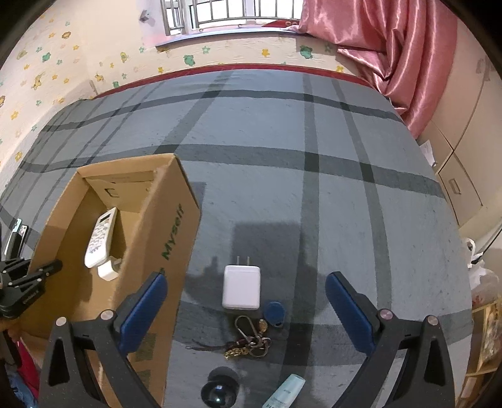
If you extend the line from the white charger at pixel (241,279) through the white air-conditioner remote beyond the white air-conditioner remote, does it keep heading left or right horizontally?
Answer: Left.
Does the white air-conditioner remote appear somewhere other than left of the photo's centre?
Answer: No.
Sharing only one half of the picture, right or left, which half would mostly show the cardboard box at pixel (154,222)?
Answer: Left.
